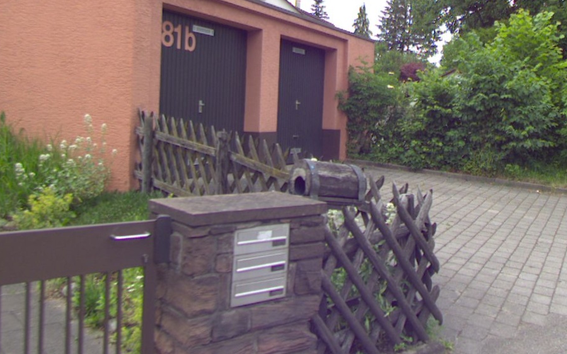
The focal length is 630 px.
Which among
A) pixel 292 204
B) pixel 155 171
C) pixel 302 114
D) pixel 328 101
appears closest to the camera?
pixel 155 171

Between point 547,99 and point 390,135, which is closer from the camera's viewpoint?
point 547,99

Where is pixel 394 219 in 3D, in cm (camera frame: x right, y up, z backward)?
(126, -46, -705)

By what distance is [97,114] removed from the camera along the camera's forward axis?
7241 millimetres

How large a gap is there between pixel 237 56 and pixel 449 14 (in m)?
12.7

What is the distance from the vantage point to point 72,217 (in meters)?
6.61

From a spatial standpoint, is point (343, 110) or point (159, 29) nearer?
point (159, 29)

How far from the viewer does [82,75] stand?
7305mm

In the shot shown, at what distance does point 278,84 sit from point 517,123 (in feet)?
14.1

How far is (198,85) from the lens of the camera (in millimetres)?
8525

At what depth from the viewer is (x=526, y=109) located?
1062 centimetres

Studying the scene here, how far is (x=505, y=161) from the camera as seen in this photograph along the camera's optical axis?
10.9 meters

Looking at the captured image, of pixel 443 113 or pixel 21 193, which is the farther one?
pixel 443 113

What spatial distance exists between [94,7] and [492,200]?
19.3 ft

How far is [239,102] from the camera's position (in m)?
9.53

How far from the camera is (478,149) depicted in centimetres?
1123

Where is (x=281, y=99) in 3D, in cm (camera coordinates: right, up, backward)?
(-2, 127, -1064)

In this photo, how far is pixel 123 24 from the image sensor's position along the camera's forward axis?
696 cm

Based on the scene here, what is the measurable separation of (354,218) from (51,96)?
3.83 m

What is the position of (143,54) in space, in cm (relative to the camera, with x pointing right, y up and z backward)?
(-156, 133, -706)

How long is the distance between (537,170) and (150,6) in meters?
7.14

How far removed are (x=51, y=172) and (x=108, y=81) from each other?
1.15m

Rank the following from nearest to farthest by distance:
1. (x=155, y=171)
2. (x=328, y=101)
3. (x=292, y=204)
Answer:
1. (x=155, y=171)
2. (x=292, y=204)
3. (x=328, y=101)
